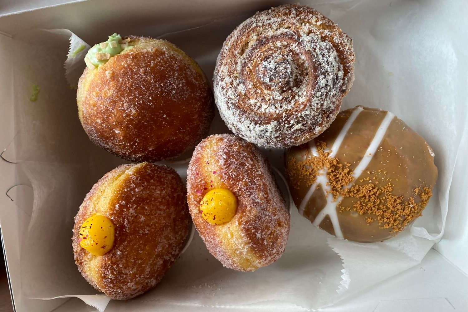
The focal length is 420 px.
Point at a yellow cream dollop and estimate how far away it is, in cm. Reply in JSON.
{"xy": [97, 235], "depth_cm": 25.1}
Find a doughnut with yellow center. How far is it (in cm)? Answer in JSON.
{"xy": [236, 203], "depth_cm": 24.3}
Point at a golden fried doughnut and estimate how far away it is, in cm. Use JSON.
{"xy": [363, 176], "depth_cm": 27.7}
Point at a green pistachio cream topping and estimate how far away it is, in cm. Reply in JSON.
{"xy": [105, 50], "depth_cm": 26.9}
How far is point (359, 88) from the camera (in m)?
0.339
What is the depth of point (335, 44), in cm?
25.7
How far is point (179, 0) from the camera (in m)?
0.275
